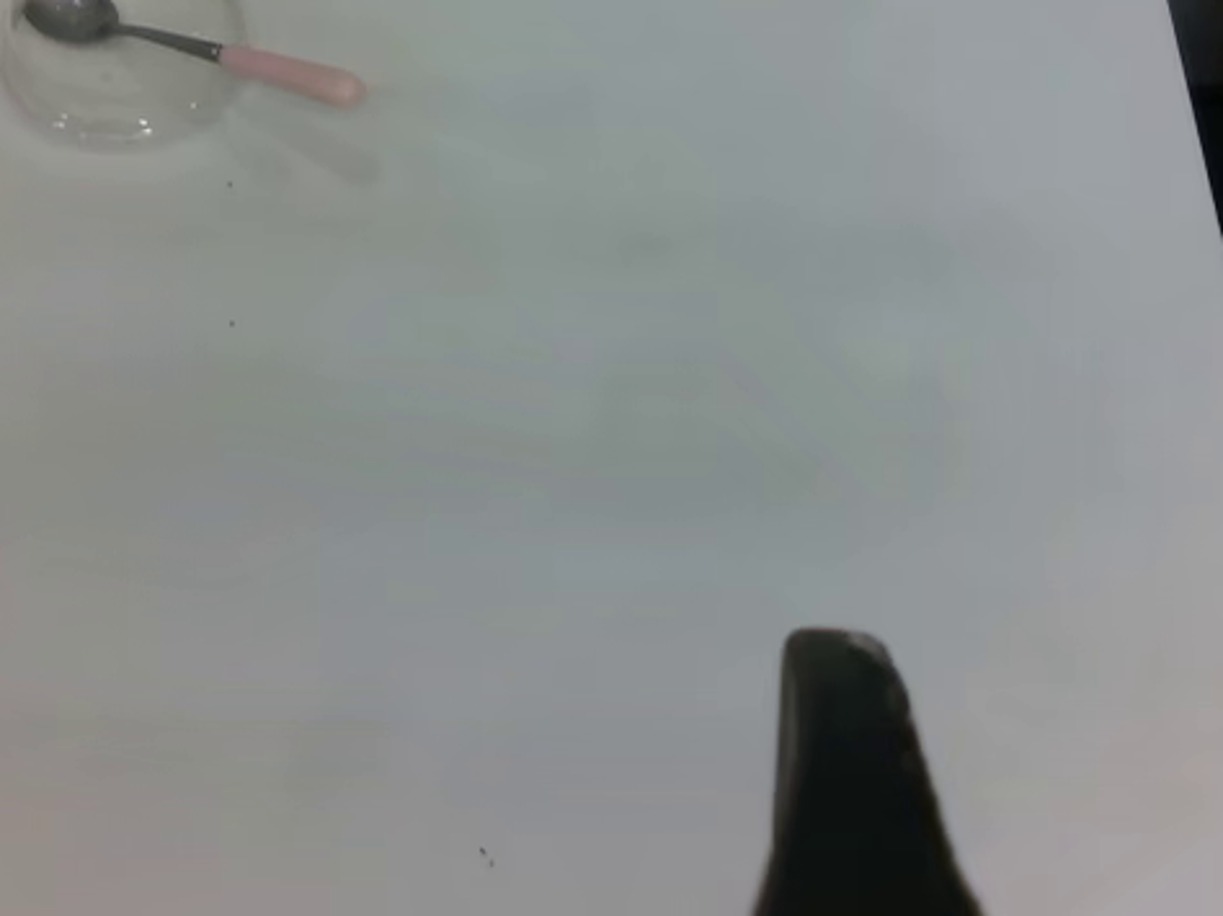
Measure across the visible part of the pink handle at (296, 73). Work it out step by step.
Actual size ~ 5.2 cm
Edges: (222, 50), (362, 95)
Apparent size = sqrt((362 - 222)**2 + (95 - 50)**2) = 147 px
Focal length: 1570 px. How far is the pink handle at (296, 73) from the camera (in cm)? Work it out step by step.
Distance = focal length * actual size / apparent size = 1570 * 5.2 / 147 = 55.5 cm
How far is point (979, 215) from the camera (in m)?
0.547
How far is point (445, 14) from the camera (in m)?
0.577
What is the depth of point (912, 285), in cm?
53.2
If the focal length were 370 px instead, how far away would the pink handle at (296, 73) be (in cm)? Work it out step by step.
Distance = focal length * actual size / apparent size = 370 * 5.2 / 147 = 13.1 cm
